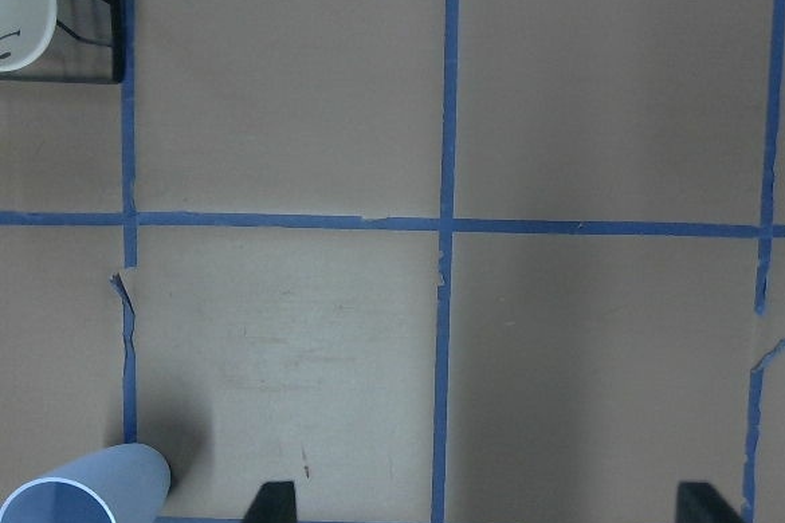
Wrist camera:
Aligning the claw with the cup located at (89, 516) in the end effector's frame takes 10.3 in to the left and 5.9 in down.
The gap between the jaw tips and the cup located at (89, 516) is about 16.1 in.
